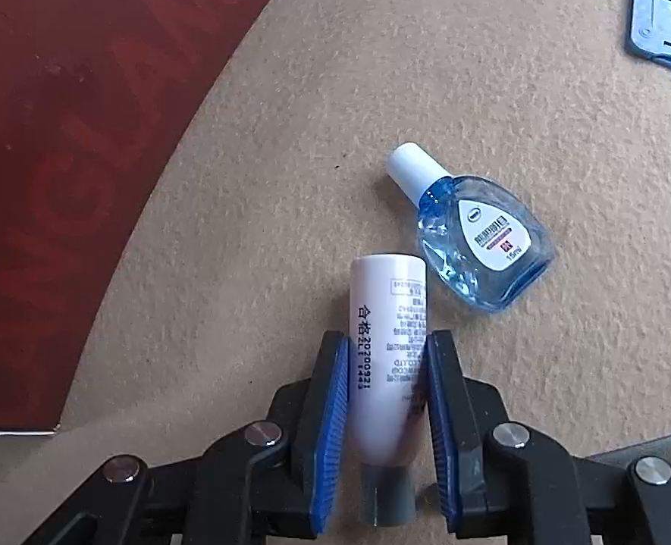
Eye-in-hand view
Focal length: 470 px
Is the point at (142,364) located more distant from the camera compared to the tan blanket @ (610,190)? Reply YES or NO.

YES

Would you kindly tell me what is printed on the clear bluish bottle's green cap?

The cap of that bottle is actually white, and no printing is visible on it.

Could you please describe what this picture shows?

A two-fingered gripper is around a pale pink tube with a grey cap on a tan cloth-like surface, with a small clear bluish bottle beside it and a dark red object at the left.

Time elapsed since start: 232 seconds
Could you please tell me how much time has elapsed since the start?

232 seconds have elapsed since the start.

What distance separates the point at (591,411) from the camera?

around 0.115 m

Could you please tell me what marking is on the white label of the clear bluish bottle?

A barcode and a small red mark

